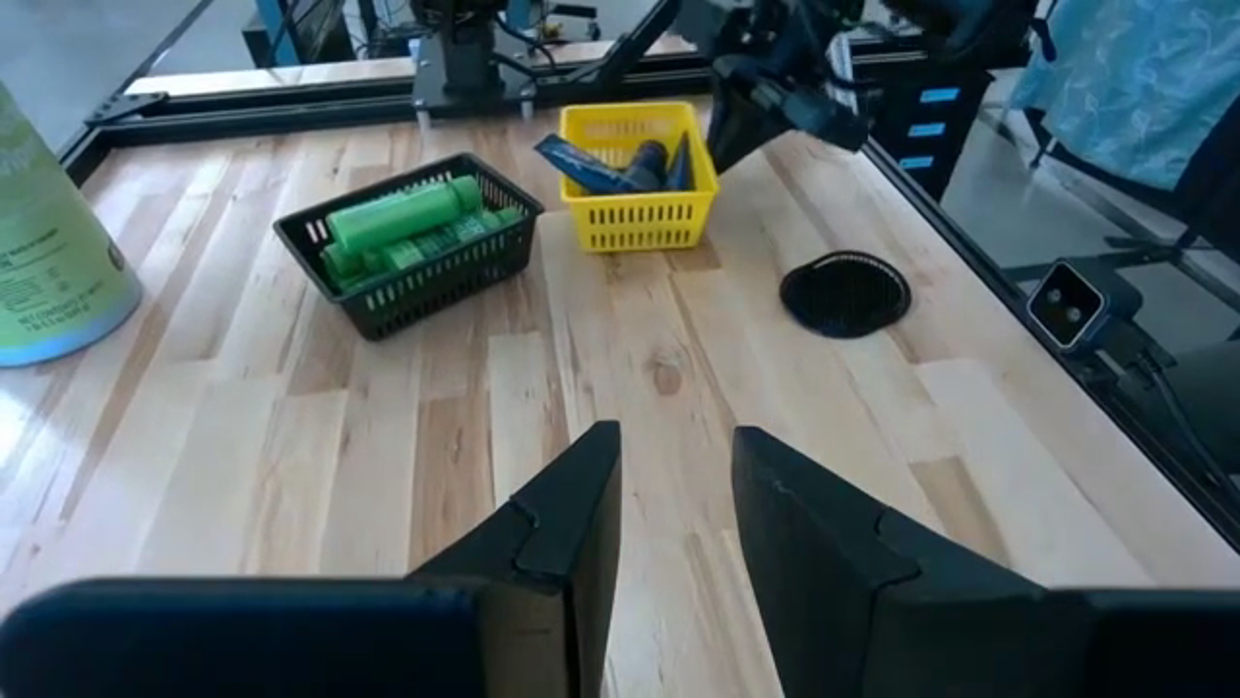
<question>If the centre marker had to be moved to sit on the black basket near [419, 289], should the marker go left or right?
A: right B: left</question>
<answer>B</answer>
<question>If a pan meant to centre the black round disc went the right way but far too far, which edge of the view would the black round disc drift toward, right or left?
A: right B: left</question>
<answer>B</answer>
